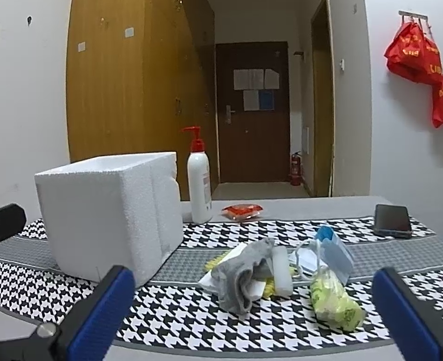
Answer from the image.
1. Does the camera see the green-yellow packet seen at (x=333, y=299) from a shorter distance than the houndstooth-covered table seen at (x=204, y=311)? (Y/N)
Y
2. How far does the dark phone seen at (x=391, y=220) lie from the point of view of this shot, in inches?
19.4in
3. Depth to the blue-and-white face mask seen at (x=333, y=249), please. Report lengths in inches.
12.1in
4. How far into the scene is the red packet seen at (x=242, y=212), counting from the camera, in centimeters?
58.8cm
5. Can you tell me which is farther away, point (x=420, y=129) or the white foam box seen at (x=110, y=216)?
point (x=420, y=129)
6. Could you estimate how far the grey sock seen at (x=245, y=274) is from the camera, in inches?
11.5in
